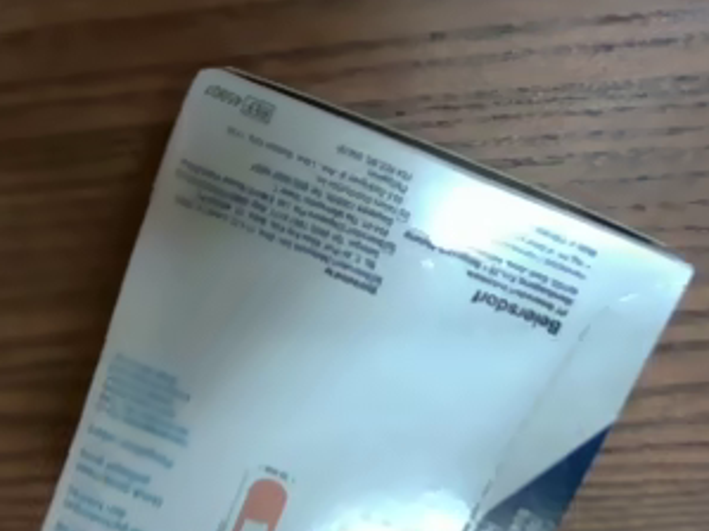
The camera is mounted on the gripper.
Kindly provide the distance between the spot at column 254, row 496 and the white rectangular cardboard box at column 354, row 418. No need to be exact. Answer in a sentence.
In the real scene, the spot at column 254, row 496 and the white rectangular cardboard box at column 354, row 418 are separated by 2 cm, point to point.

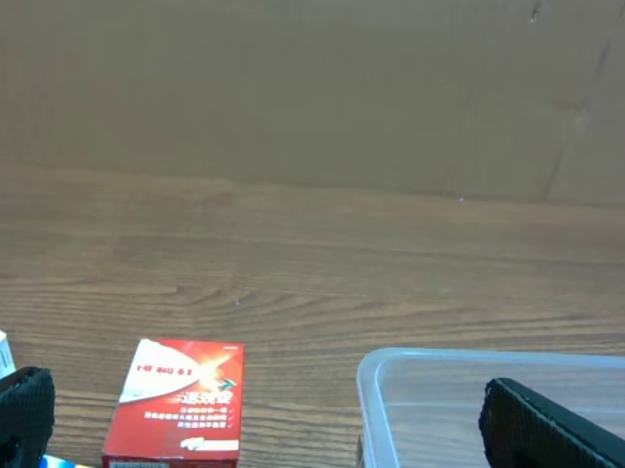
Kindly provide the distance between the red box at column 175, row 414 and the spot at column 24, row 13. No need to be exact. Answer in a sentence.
In the real scene, the red box at column 175, row 414 and the spot at column 24, row 13 are separated by 50 cm, point to point.

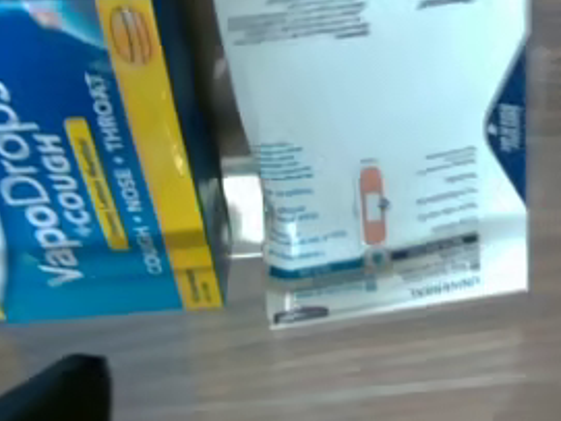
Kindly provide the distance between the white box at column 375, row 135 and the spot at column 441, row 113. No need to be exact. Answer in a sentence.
In the real scene, the white box at column 375, row 135 and the spot at column 441, row 113 are separated by 2 cm, point to point.

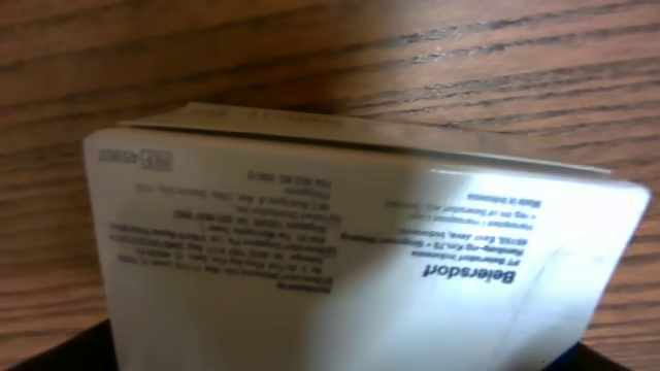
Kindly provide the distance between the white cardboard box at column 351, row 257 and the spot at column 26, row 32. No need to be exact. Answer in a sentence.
In the real scene, the white cardboard box at column 351, row 257 and the spot at column 26, row 32 are separated by 9 cm, point to point.

